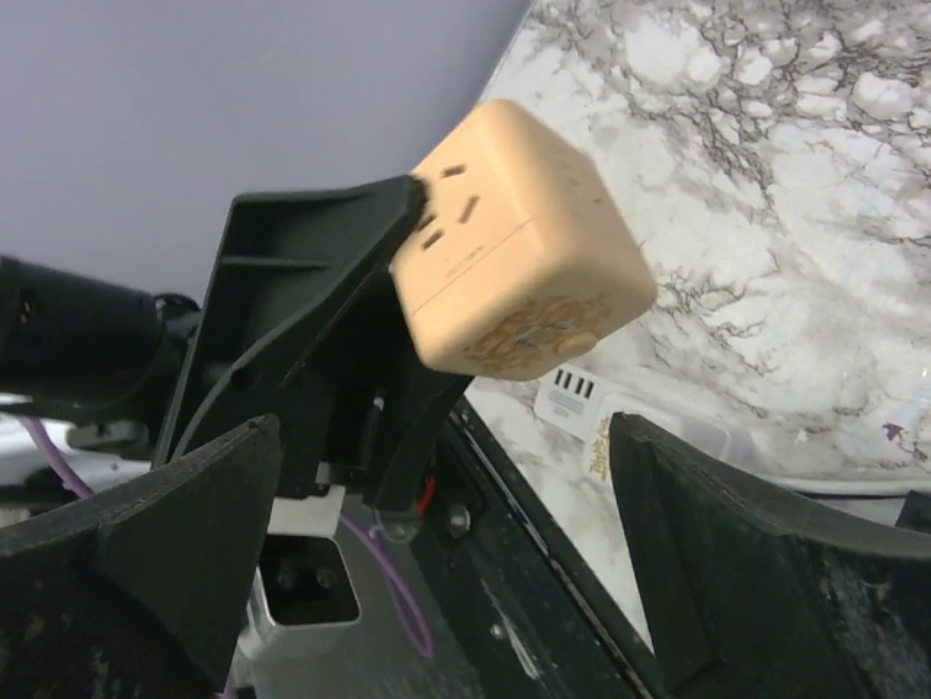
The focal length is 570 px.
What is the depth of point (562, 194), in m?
0.146
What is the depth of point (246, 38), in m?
0.554
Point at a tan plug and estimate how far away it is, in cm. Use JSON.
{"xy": [521, 268], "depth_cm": 13.5}
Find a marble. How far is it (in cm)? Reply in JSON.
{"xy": [754, 134], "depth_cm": 40.1}
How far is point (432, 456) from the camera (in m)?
0.571
